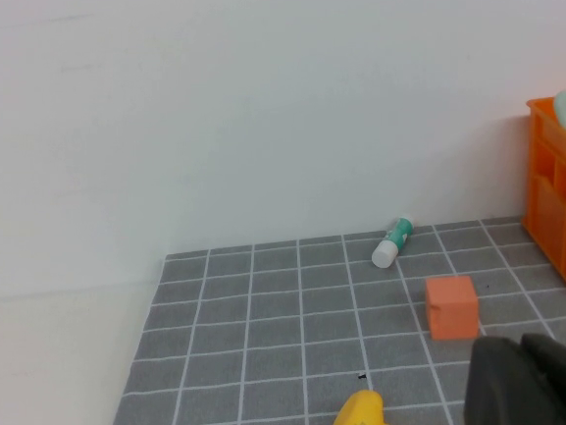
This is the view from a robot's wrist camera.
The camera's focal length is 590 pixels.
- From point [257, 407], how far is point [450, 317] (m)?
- around 0.169 m
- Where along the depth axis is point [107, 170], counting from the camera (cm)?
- around 63.1 cm
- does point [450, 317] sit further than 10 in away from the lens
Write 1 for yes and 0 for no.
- 1
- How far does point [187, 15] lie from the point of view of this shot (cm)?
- around 56.3 cm
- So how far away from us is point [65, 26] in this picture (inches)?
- around 22.4 in
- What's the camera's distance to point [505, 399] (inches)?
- around 3.4 in
